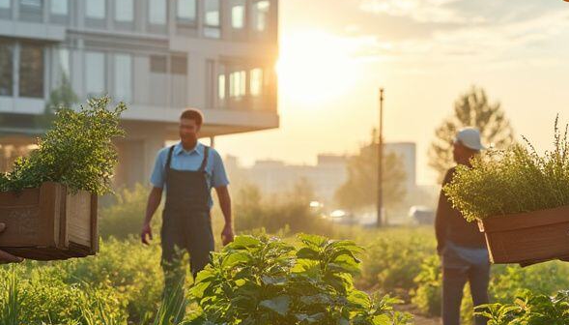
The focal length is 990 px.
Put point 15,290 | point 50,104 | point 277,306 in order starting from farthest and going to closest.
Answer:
point 50,104 > point 15,290 > point 277,306

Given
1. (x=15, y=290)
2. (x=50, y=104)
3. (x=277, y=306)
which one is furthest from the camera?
(x=50, y=104)

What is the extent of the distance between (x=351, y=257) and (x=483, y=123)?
40486 mm

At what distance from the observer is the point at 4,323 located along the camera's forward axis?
662 cm

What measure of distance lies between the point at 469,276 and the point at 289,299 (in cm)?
486

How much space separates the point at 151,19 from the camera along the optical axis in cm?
4407

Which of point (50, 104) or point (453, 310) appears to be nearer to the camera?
point (453, 310)

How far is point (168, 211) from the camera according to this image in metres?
9.72

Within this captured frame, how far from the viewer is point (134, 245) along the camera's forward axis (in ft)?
49.1

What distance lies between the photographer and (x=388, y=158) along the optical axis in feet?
244

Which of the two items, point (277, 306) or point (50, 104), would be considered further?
point (50, 104)

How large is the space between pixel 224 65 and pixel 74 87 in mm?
6838

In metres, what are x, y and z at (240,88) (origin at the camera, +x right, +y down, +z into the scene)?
(-2.01, -3.37, 45.65)

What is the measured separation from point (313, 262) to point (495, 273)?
950cm

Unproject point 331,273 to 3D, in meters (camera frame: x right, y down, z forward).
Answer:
(0.20, 0.46, 4.11)

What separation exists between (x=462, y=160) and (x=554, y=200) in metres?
4.85

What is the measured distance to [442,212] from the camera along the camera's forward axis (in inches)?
333

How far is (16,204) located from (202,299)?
3.11 feet

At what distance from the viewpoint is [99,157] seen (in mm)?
3810

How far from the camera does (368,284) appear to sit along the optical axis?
15779mm

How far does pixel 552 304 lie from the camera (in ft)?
10.6

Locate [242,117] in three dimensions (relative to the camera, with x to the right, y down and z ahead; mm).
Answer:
(-1890, -2054, 45835)

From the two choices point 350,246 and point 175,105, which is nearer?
point 350,246
